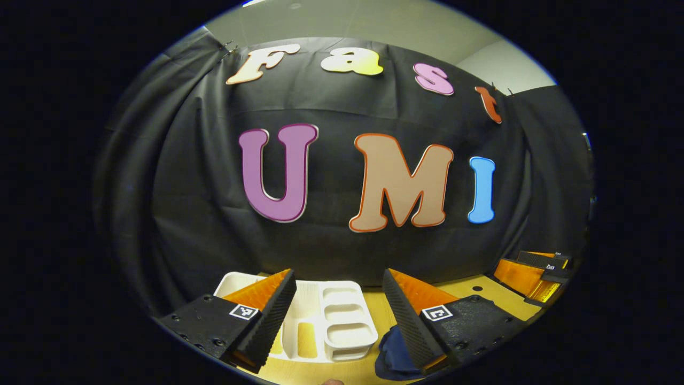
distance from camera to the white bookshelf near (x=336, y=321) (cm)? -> Looks like 25.8 centimetres.
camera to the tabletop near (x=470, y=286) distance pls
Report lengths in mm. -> 505 millimetres from the camera.
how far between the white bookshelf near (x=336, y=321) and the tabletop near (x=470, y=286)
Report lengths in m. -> Approximately 0.667 metres.
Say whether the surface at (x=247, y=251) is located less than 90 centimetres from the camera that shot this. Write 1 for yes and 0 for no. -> 1
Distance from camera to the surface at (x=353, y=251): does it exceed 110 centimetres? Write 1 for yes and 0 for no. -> 0
